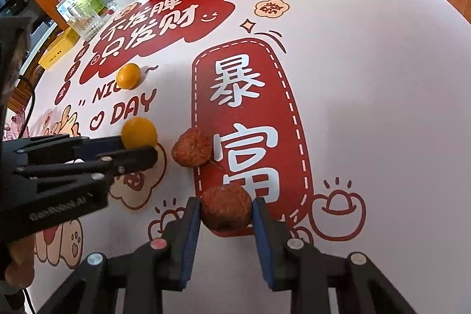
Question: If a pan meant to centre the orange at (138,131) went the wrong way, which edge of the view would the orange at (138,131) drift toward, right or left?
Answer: Left.

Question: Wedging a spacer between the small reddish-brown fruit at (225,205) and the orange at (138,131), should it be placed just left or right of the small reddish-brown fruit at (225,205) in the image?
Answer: Left.

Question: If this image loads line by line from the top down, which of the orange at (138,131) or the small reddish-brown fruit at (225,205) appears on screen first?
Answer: The orange.

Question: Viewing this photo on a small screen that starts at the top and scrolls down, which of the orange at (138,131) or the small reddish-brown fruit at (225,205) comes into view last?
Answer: The small reddish-brown fruit.

